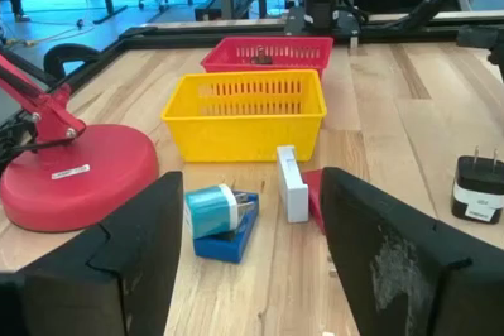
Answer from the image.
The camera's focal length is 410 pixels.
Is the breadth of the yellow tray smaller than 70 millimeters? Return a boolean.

False

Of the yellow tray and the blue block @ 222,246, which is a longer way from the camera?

The yellow tray

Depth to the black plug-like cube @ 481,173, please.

Roughly 295 millimeters

